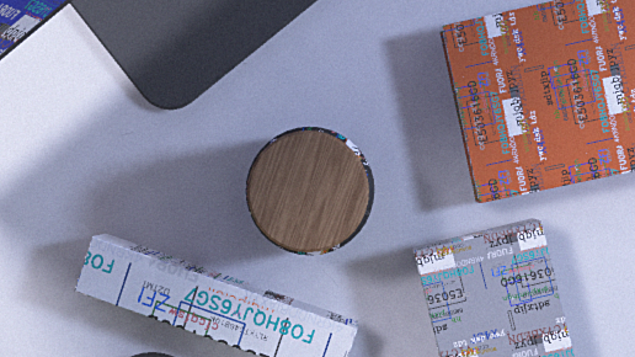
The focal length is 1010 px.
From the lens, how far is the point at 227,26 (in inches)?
30.26

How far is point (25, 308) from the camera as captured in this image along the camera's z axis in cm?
79.0

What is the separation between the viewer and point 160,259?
2.458ft

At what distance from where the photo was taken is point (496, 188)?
2.409 feet

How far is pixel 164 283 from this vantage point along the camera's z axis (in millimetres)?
743

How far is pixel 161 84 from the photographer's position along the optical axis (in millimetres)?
772

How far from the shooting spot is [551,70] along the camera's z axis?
0.732 m

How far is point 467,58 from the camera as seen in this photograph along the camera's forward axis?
73.5 cm
